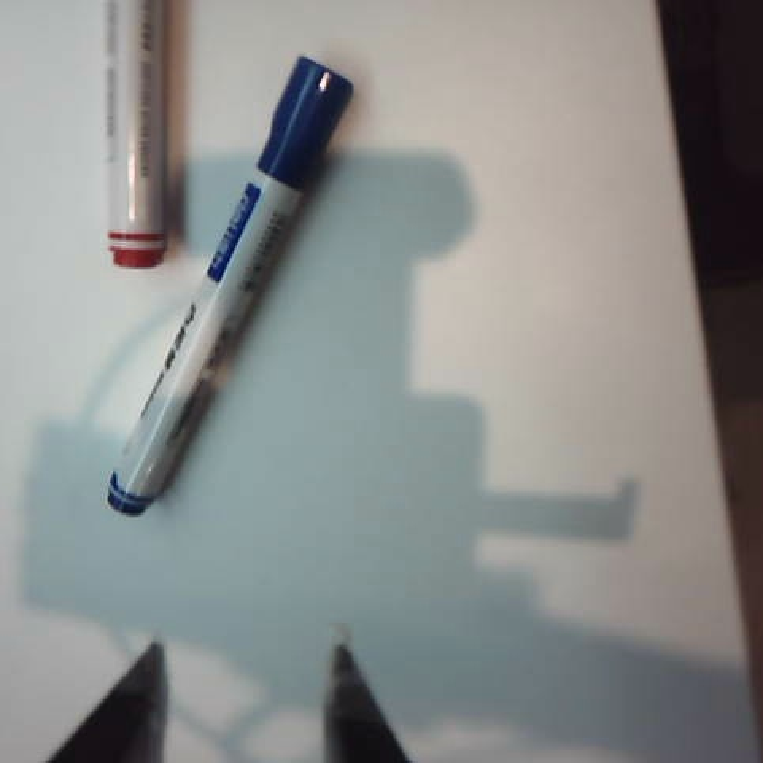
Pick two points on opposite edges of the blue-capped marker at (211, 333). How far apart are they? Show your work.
Actual size ≈ 14.3 cm
Edges: (130, 515), (330, 68)
Apparent size = √((330 - 130)² + (515 - 68)²) = 490 px
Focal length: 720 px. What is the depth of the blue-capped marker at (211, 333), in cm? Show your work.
Distance from the camera = focal length × actual size / apparent size = 720 × 14.3 / 490 = 21.0 cm
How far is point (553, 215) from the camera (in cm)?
19.9
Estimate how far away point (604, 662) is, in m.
0.23
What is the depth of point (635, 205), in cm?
19.5
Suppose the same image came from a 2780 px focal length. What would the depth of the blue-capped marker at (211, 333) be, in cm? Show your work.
Distance from the camera = focal length × actual size / apparent size = 2780 × 14.3 / 490 = 81.1 cm
